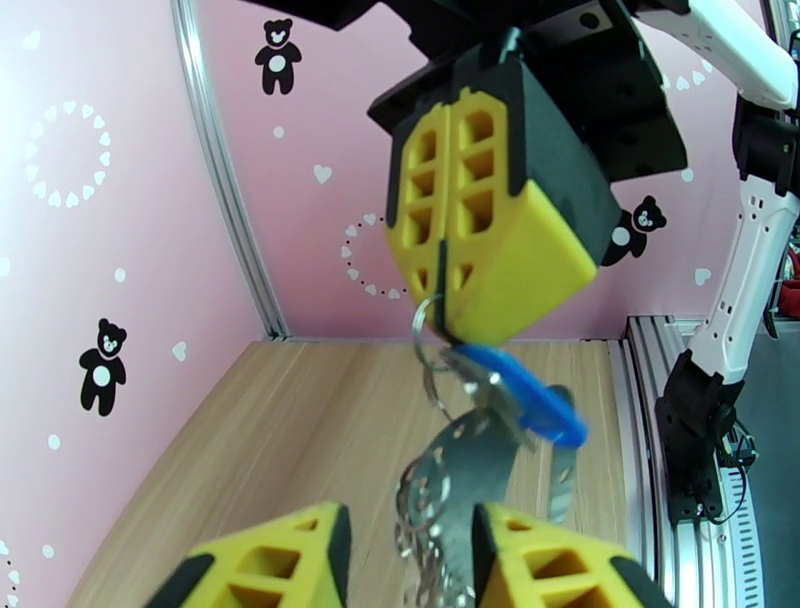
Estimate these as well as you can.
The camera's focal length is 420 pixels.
Question: Depth to the blue tag, please.
Answer: approx. 0.098 metres

Question: wrist cam says up or down from the gripper's centerline for the blue tag?
Answer: up

Question: Looking at the image, does the blue tag sit to the right of the end effector?
Answer: yes

